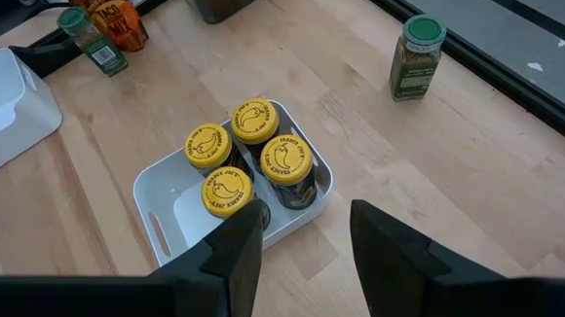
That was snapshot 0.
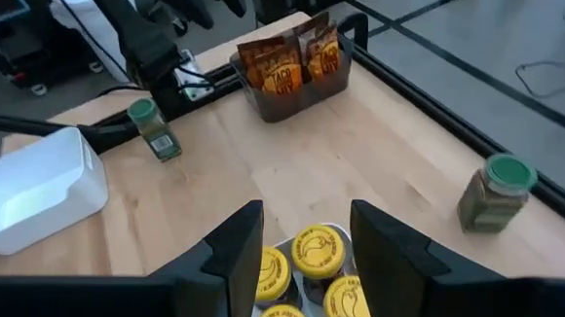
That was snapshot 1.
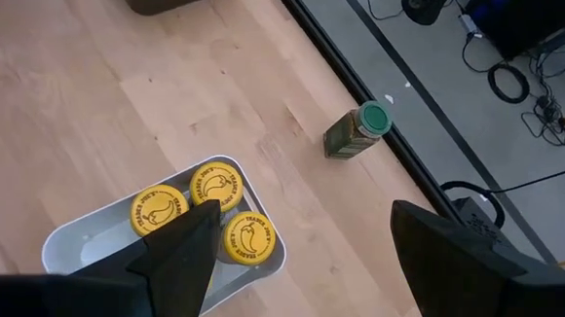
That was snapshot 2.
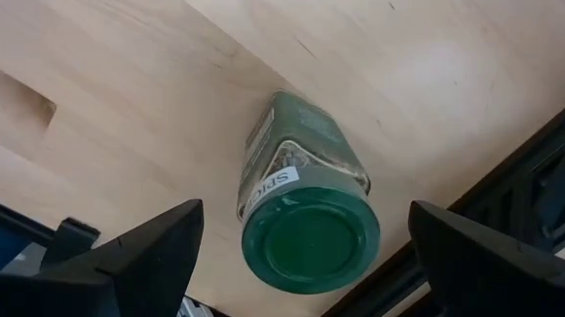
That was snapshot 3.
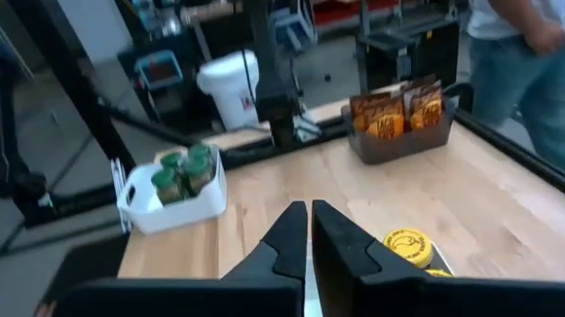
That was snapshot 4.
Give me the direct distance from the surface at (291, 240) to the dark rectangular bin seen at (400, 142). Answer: 0.583 m or so.
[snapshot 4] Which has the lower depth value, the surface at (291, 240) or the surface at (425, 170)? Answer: The surface at (291, 240) is closer.
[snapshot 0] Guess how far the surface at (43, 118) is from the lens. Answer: I'd estimate 0.481 m.
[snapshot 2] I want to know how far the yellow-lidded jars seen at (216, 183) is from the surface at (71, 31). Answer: It's about 0.313 m.
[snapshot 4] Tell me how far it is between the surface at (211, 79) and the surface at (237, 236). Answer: About 2.026 m.
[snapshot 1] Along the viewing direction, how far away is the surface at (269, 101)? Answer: The camera is 0.528 m from the surface at (269, 101).
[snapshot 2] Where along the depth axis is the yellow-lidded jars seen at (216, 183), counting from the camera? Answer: Close to 0.295 m.
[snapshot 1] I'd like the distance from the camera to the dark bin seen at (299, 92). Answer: Close to 0.539 m.
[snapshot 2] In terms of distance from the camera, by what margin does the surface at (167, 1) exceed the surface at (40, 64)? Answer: By about 0.062 m.
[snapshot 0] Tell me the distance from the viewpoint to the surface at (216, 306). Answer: Depth: 0.052 m.
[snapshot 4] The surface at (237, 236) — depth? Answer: It's roughly 0.556 m from the lens.
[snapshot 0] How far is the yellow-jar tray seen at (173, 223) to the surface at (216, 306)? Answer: Around 0.369 m.
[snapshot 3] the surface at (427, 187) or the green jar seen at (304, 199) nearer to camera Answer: The nearer one is the green jar seen at (304, 199).
